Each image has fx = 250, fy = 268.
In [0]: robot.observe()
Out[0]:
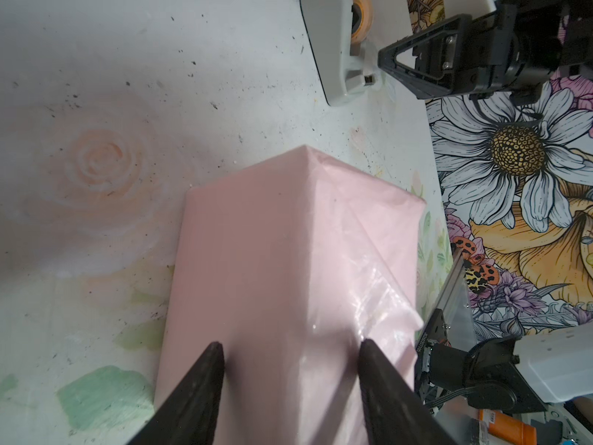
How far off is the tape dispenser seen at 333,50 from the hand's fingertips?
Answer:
28.0 cm
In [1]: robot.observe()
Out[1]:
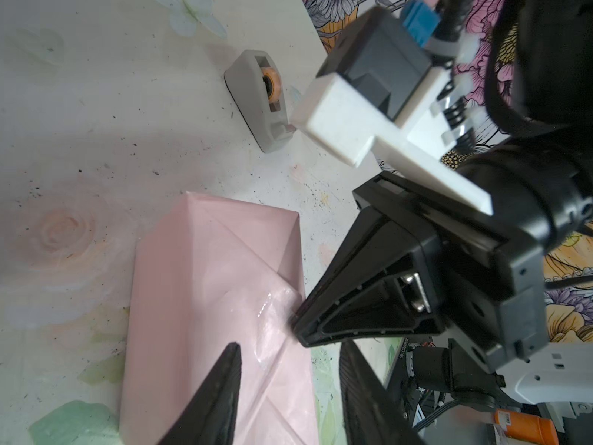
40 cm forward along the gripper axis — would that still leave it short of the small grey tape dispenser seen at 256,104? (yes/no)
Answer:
No
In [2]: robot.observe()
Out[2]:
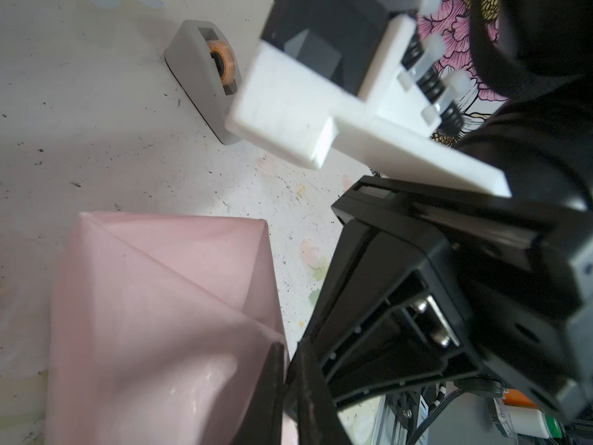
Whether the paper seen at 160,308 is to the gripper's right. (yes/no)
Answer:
No
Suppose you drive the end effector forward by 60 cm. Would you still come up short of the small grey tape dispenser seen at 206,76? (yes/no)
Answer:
No
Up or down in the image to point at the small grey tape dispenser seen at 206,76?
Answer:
Up
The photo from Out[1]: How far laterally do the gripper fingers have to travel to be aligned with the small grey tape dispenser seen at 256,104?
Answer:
4.2 cm left
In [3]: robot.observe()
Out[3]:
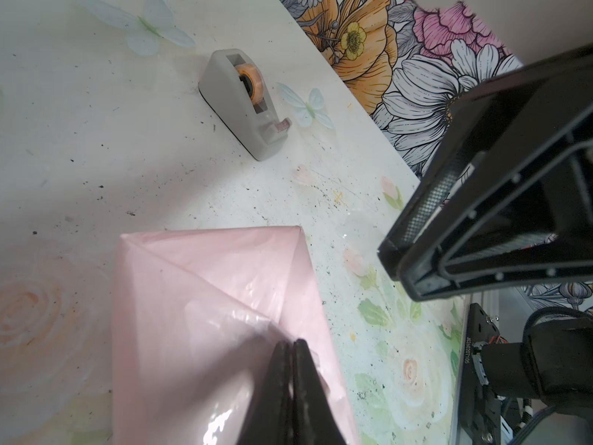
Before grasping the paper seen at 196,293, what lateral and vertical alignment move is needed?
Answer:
3.3 cm left; 2.5 cm up
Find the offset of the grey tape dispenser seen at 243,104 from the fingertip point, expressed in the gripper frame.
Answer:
5.1 cm left; 6.5 cm up; 24.5 cm forward
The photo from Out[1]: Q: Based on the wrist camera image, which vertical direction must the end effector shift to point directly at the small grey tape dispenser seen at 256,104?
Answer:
Up
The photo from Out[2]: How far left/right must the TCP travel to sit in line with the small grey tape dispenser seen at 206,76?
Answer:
8.8 cm left
